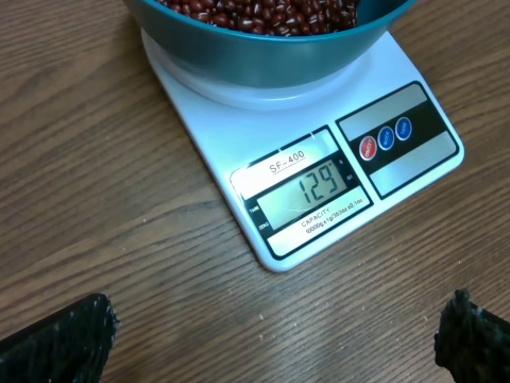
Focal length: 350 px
Would a move to the left bring the gripper in line with the scale at pixel <303, 170>?
=> no
How much reach is still needed along the approach axis to get level with the scale at pixel <303, 170>? Answer in centimetres. Just the number.
=> 11.7
